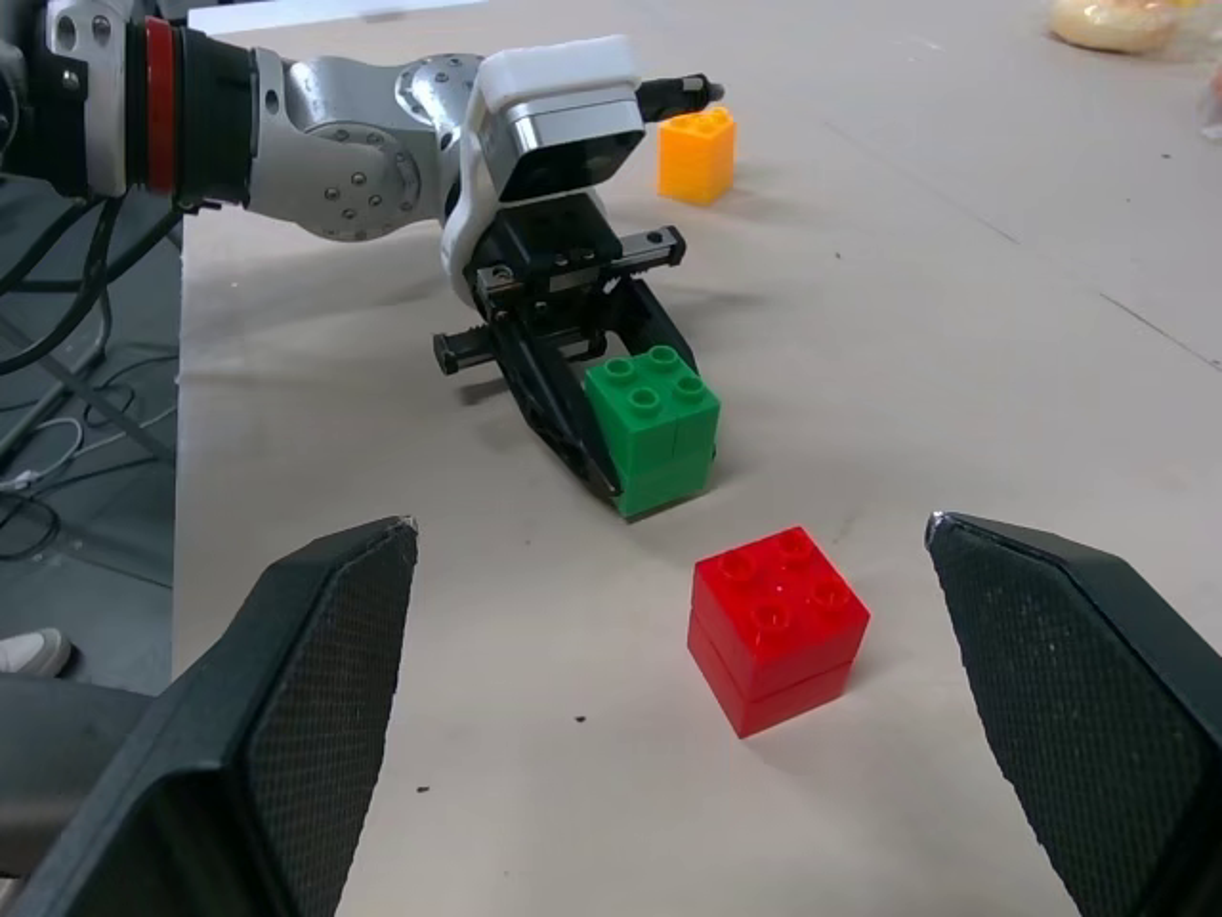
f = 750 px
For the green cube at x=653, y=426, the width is 3 cm.
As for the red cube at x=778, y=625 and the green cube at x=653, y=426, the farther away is the green cube.
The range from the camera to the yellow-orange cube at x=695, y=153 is 36 cm.
